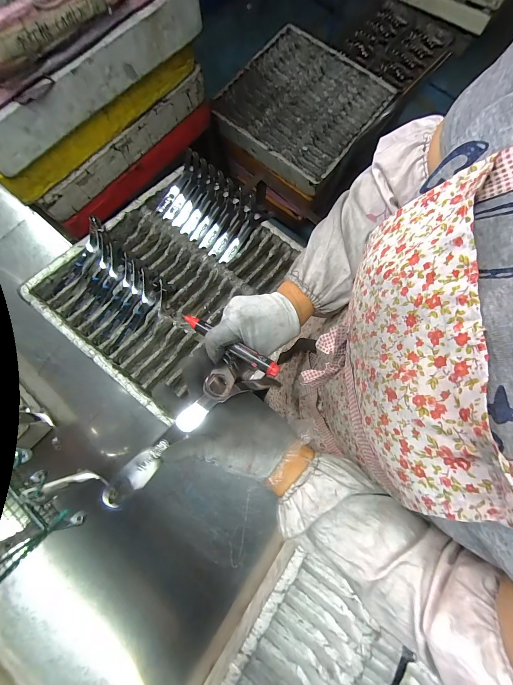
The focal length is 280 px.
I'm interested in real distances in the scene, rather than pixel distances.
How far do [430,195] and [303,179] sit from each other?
37.47 inches

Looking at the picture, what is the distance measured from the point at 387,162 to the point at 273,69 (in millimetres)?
1127

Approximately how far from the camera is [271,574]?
57.6cm

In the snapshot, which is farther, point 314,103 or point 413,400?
point 314,103

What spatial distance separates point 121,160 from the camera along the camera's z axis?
0.719 m

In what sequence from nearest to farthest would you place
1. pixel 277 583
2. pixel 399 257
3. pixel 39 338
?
pixel 399 257 → pixel 277 583 → pixel 39 338

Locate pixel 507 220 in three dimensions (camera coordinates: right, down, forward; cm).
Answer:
(13.8, -6.7, 15.7)

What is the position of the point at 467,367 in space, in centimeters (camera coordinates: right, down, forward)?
(11.1, 1.3, 14.9)

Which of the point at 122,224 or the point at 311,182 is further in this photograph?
the point at 311,182

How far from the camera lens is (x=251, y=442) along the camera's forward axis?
11.00 inches

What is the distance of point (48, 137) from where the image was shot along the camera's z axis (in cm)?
55.4

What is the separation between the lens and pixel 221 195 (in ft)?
2.486

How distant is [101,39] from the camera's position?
0.521 m

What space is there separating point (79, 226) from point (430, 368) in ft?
2.887

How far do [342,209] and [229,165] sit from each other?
126.9cm

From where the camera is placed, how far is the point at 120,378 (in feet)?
1.936

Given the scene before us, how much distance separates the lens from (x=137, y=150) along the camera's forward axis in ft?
2.402

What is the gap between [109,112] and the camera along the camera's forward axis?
619 millimetres

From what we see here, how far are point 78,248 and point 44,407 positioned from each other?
38.2 centimetres

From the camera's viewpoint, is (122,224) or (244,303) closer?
(244,303)

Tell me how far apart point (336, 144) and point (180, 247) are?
764 millimetres

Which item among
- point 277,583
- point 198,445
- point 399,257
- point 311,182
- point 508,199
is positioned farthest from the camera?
point 311,182

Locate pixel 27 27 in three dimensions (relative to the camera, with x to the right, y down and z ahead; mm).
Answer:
(-359, -494, 446)
